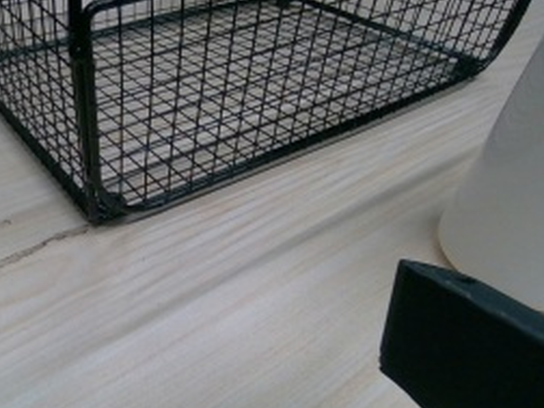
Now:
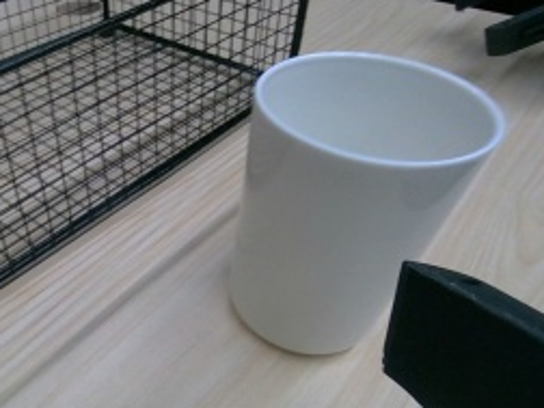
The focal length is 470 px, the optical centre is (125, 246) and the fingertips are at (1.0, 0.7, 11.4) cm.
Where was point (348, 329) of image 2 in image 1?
out of view
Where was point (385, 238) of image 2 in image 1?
out of view
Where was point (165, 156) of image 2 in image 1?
[355, 114]
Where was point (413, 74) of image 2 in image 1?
out of view
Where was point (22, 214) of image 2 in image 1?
[218, 139]
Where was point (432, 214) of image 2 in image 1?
out of view
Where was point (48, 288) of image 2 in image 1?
[242, 206]
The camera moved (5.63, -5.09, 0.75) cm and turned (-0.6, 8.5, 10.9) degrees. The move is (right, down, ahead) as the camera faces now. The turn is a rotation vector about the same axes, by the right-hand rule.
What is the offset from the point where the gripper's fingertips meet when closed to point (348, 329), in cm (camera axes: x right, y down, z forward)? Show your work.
Match in image 1: out of view, so can't triangulate
Depth by eye ≈ 18.1 cm
Right of the camera = (x - centre x) · depth / focal length = (348 - 125) · 18.1 / 470 = 8.6 cm
Down from the camera = (y - centre y) · depth / focal length = (329 - 246) · 18.1 / 470 = 3.2 cm
Offset = (right, down, depth) - fingertips = (8.6, 3.2, 18.1) - (1.0, 0.7, 11.4) = (7.6, 2.5, 6.7) cm
Between the fingers? no
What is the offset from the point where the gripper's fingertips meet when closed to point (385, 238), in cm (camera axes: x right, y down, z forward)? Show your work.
Match in image 1: out of view, so can't triangulate
Depth by eye ≈ 14.3 cm
Right of the camera = (x - centre x) · depth / focal length = (385 - 125) · 14.3 / 470 = 7.9 cm
Down from the camera = (y - centre y) · depth / focal length = (238 - 246) · 14.3 / 470 = -0.2 cm
Offset = (right, down, depth) - fingertips = (7.9, -0.2, 14.3) - (1.0, 0.7, 11.4) = (6.9, -0.9, 2.9) cm
Between the fingers? no
